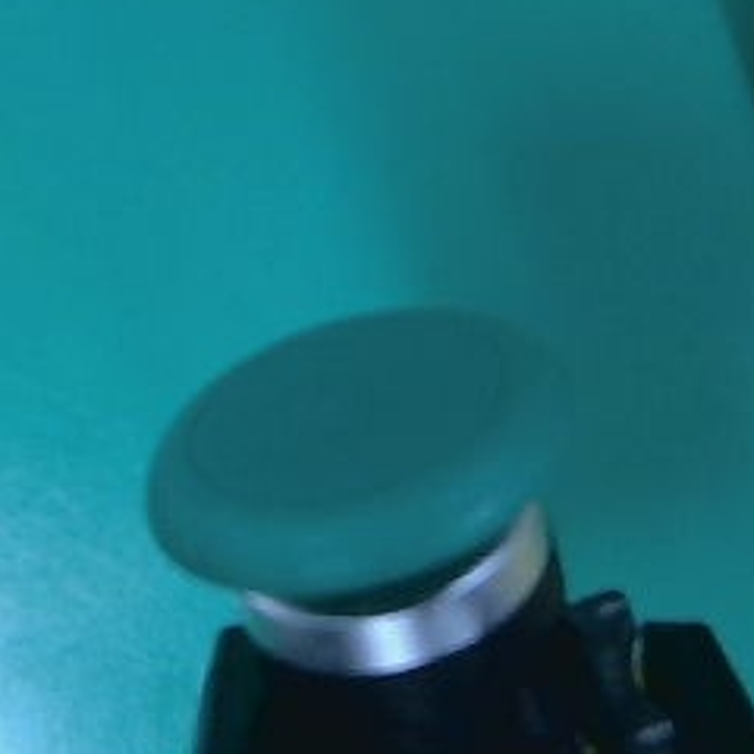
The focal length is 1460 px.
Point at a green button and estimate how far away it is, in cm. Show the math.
Position in the image: (366, 450)
Endpoints: (156, 526), (565, 381)
Span in the image = sqrt((565 - 156)^2 + (526 - 381)^2) = 434 px
Actual span ≈ 4.1 cm
Distance = focal length * actual span / span in the image = 1460 * 4.1 / 434 = 13.8 cm
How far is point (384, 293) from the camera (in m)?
0.22
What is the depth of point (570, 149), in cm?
22.4
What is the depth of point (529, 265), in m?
0.22
